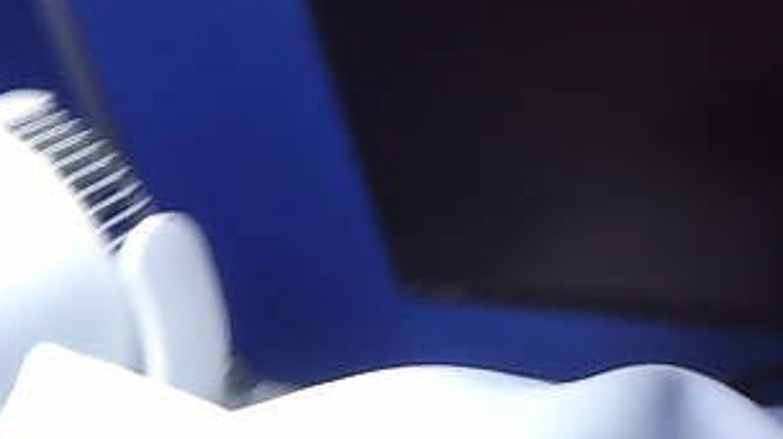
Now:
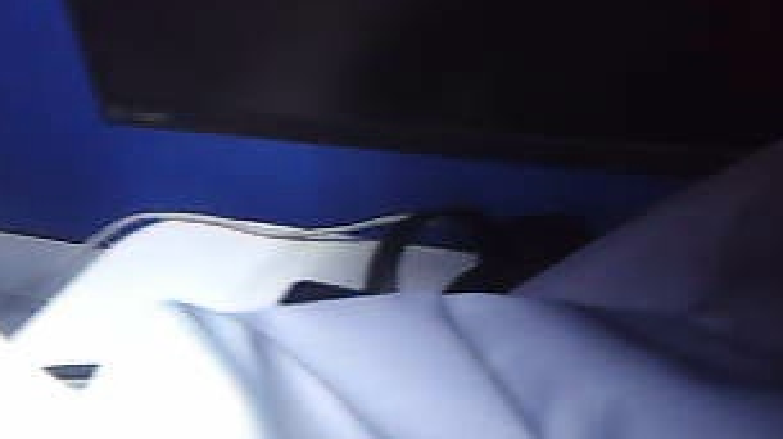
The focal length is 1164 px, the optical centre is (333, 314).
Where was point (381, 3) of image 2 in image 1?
[688, 189]
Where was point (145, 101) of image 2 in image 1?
[446, 281]
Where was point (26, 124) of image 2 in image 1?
[324, 293]
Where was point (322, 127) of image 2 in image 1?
[624, 305]
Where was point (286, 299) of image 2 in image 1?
out of view
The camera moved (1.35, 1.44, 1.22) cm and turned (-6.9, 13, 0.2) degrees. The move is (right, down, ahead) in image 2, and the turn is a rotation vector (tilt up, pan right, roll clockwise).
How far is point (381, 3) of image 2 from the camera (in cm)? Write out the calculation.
Same point in image 1: (688, 189)
Lens distortion: small
Without the rotation = (688, 189) rotated by (6.9, -13, -0.2) degrees = (417, 52)
Parallax in y = 52 - 3 = 49 px
Pixels from centre = 52 - 314 = -262 px
Depth = (focal length * move down - pixels from centre * move ahead) / parallax = (1164 * 1.44 - (-262) * 1.22) / 49 = (1676.16 - (-319.64)) / 49 = 1995.8 / 49 = 40.7 cm
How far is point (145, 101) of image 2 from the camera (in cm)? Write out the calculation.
Same point in image 1: (446, 281)
Lens distortion: small
Without the rotation = (446, 281) rotated by (6.9, -13, -0.2) degrees = (180, 139)
Parallax in y = 139 - 101 = 38 px
Pixels from centre = 139 - 314 = -175 px
Depth = (focal length * move down - pixels from centre * move ahead) / parallax = (1164 * 1.44 - (-175) * 1.22) / 38 = (1676.16 - (-213.5)) / 38 = 1889.66 / 38 = 49.7 cm
